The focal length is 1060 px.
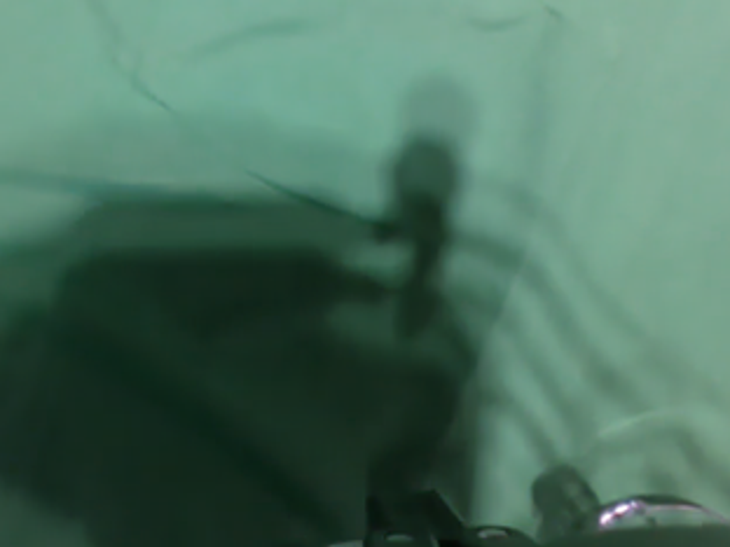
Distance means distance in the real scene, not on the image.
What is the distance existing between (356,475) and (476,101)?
159 millimetres

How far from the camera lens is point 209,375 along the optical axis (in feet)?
1.379

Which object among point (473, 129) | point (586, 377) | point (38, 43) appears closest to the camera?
point (38, 43)

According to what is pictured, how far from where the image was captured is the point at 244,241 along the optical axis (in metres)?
0.411

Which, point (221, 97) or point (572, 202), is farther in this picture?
point (572, 202)

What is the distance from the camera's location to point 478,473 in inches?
17.81

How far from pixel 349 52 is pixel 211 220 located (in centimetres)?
8.3

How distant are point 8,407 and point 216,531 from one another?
0.330ft

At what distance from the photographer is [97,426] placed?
0.416 m

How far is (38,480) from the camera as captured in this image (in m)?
0.417

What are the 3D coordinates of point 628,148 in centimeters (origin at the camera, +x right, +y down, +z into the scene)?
(10.2, -4.9, 43.0)

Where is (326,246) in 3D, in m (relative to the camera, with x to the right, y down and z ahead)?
(-0.015, -0.011, 0.417)

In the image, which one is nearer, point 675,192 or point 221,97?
point 221,97

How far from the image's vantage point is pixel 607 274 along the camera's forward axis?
441mm

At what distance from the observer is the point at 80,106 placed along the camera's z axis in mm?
387

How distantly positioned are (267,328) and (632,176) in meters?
0.155

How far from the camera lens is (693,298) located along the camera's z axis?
45.1 centimetres

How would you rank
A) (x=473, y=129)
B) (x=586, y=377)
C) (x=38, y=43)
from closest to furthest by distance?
(x=38, y=43) < (x=473, y=129) < (x=586, y=377)

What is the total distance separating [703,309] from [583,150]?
0.085 m

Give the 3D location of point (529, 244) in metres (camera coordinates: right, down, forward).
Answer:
(0.065, -0.012, 0.432)

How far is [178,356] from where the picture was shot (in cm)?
41.6

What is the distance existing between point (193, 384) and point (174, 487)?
0.045 metres

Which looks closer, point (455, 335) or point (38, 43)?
point (38, 43)
